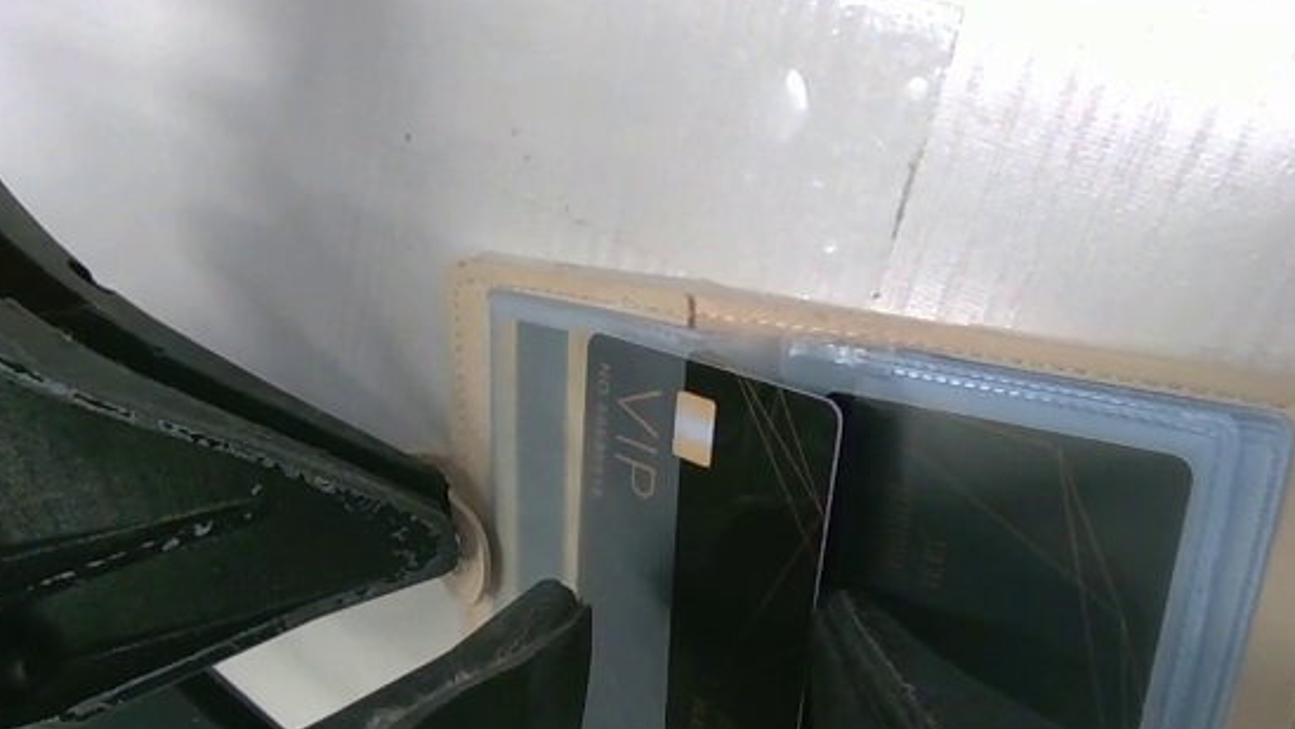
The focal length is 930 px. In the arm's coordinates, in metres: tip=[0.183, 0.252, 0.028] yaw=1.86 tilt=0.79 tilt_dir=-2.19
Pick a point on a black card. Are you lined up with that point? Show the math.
Black card: pixel (706, 458)
Spot straight below the gripper: (725, 587)
Offset right in the picture ≈ -0.004 m
Offset up in the picture ≈ 0.022 m
Picture right, in the arm's axes = (cos(yaw), sin(yaw)) = (cos(1.86), sin(1.86)) = (-0.285, 0.958)
Picture up, in the arm's axes = (-sin(yaw), cos(yaw)) = (-0.958, -0.285)
Move = offset right × picture right + offset up × picture up = -0.004 × (-0.285, 0.958) + 0.022 × (-0.958, -0.285) = (-0.020, -0.010) m
New position = tip + move = (0.183, 0.252) + (-0.020, -0.010) = (0.163, 0.242) m
Length of the move = √((-0.020)² + (-0.010)²) = 0.022 m
Lined up (within 0.02 m)? 0.022 ≥ 0.02, so no
